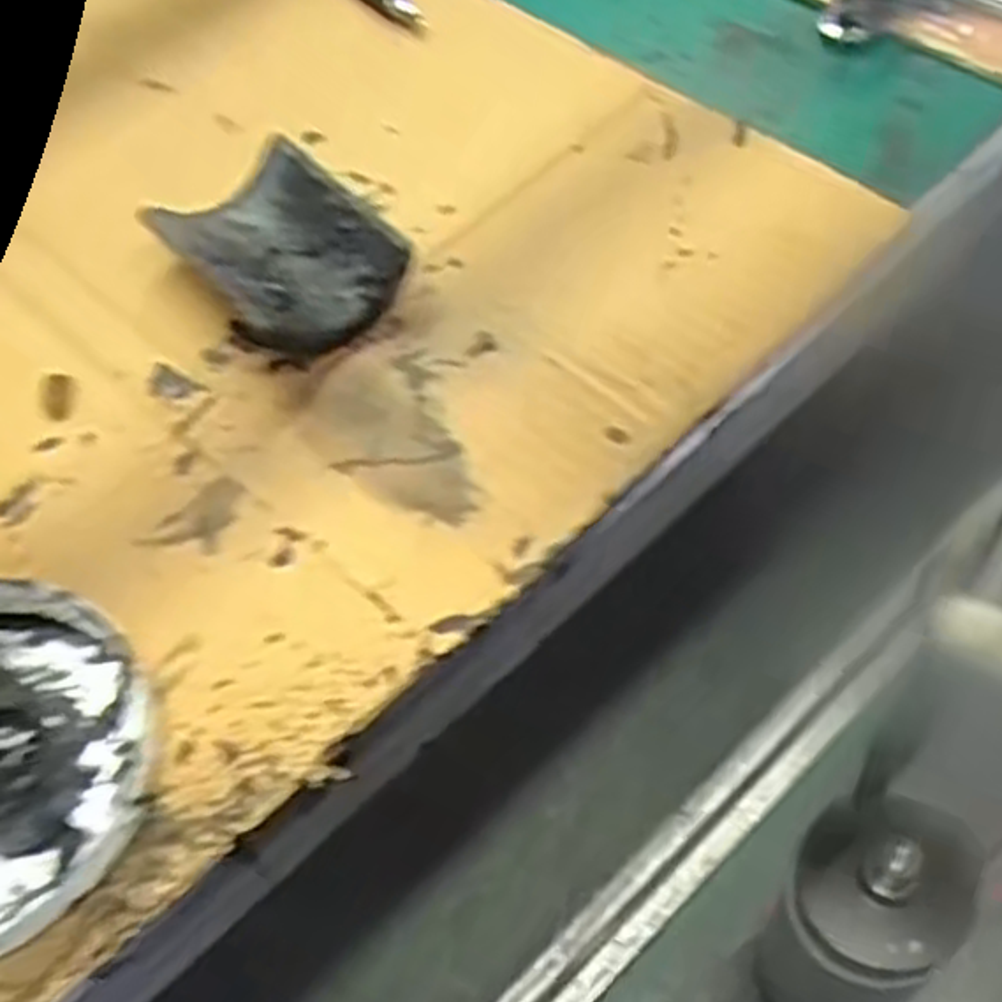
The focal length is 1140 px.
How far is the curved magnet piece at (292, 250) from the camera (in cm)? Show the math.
Edges: (140, 217), (411, 254)
Real size: about 10.5 cm
Size in pixels = sqrt((411 - 140)^2 + (254 - 217)^2) = 274 px
Distance = focal length * real size / size in pixels = 1140 * 10.5 / 274 = 43.7 cm
